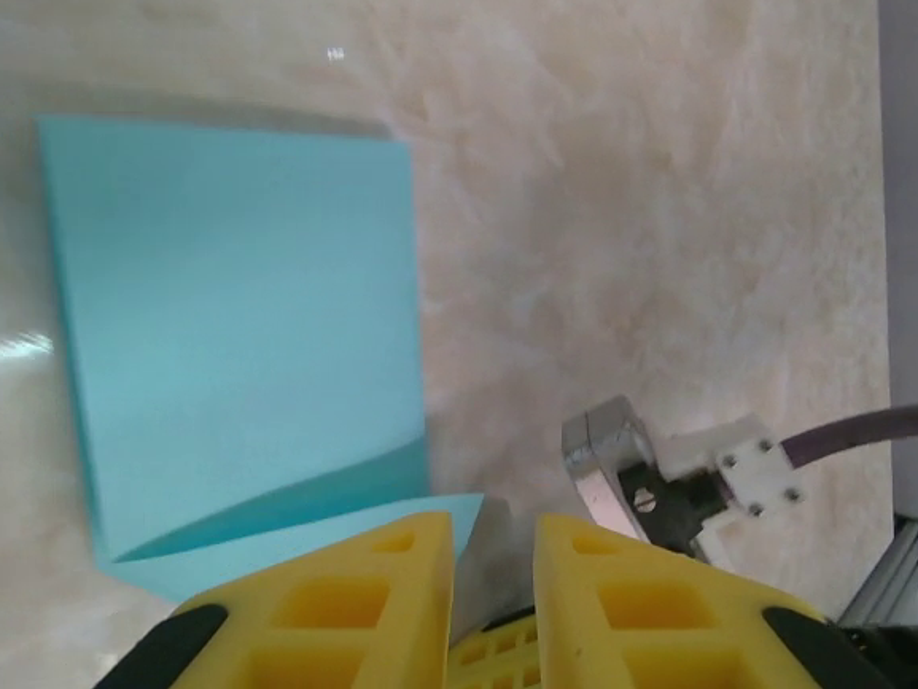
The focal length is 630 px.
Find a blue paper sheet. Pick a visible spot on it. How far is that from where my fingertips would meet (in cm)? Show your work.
Where the fingertips would meet: at (494, 542), depth ≈ 9.4 cm
Blue paper sheet: at (239, 288), depth ≈ 16.4 cm
Forward = object depth - fingertip depth = 16.4 - 9.4 = 7.0 cm
Right of the fingertips ≈ -6.6 cm
Down from the fingertips ≈ -4.1 cm
Straight-line distance = √(forward² + right² + down²) = √(7.0² + (-6.6)² + (-4.1)²) = 10.5 cm
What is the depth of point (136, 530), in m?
0.147
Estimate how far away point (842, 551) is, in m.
0.505
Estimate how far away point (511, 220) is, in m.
0.234
